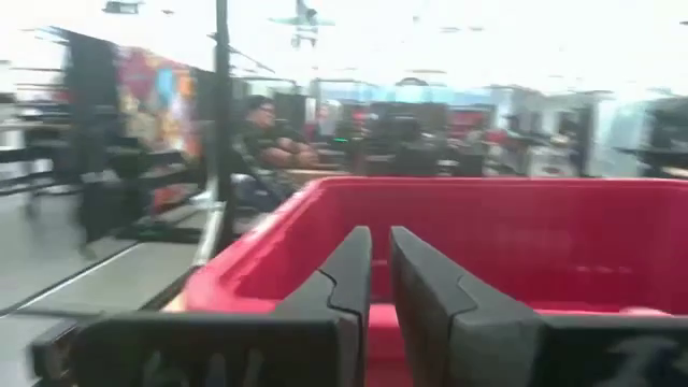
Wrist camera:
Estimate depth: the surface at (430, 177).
1.8 ft.
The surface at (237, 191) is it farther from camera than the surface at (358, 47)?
No.
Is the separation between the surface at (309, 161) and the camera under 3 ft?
No.
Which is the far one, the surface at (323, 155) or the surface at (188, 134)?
The surface at (188, 134).
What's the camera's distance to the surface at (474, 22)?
13.9 ft.
